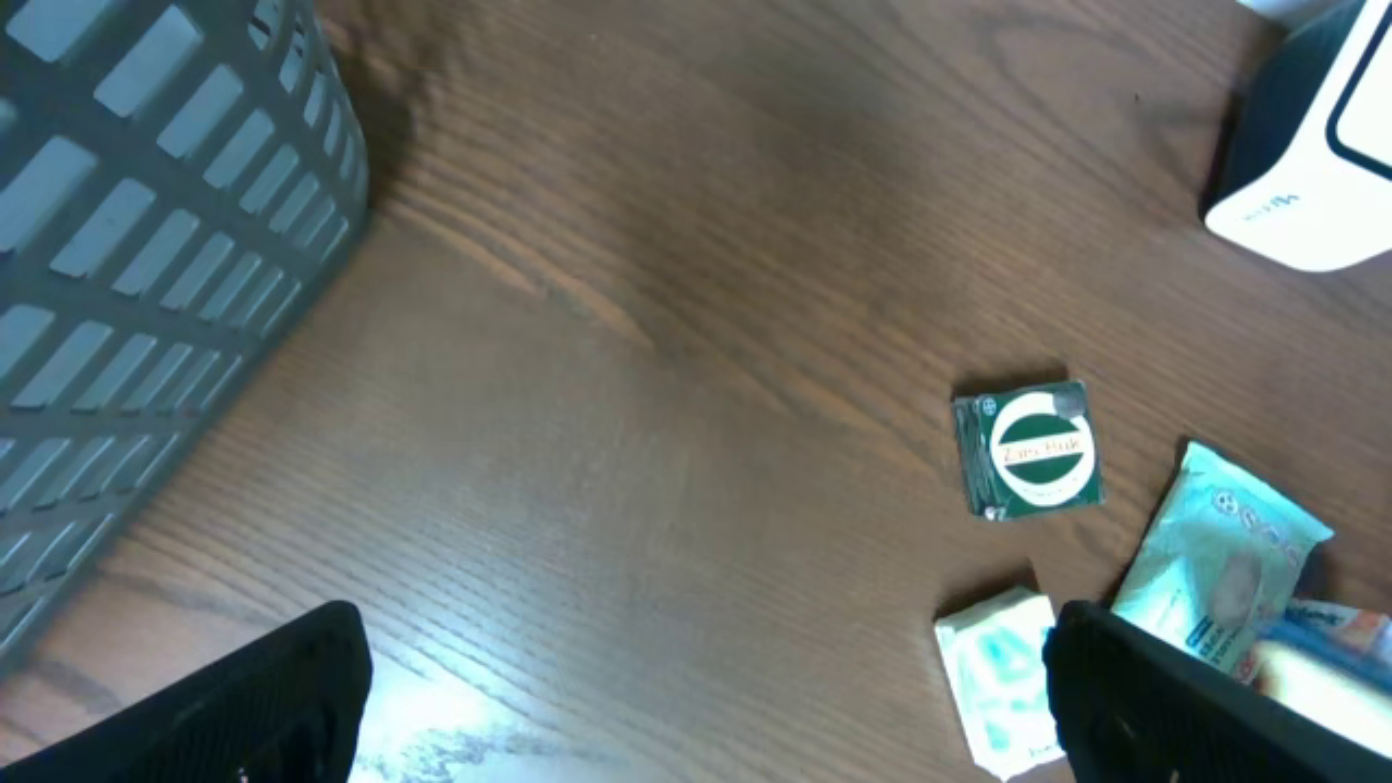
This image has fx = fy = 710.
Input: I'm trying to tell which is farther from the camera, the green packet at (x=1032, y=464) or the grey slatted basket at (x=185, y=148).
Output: The green packet.
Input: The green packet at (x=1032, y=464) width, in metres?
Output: 0.065 m.
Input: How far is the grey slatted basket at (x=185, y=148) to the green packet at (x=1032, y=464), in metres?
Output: 0.351 m.
